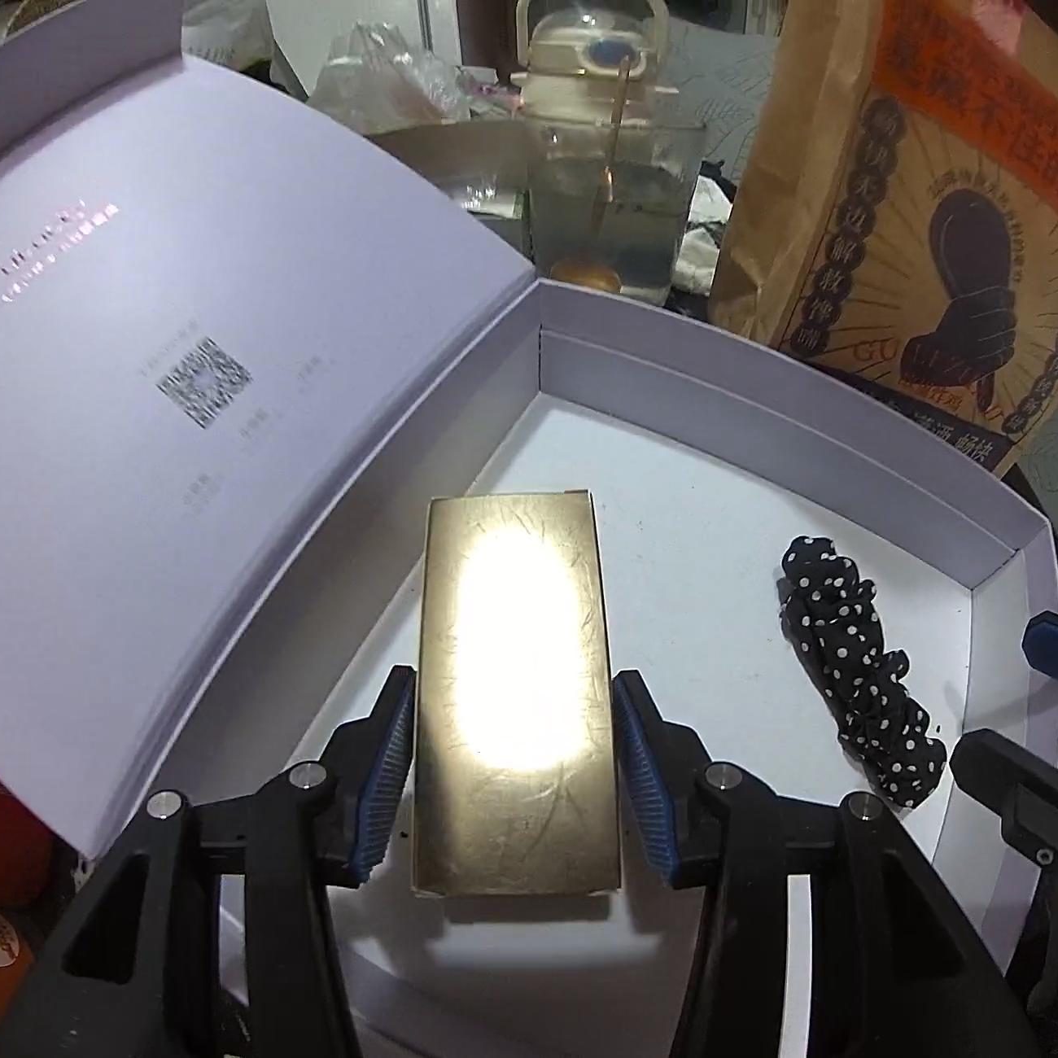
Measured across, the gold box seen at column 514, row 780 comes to 1.7 inches.
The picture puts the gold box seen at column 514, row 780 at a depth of 3.8 inches.
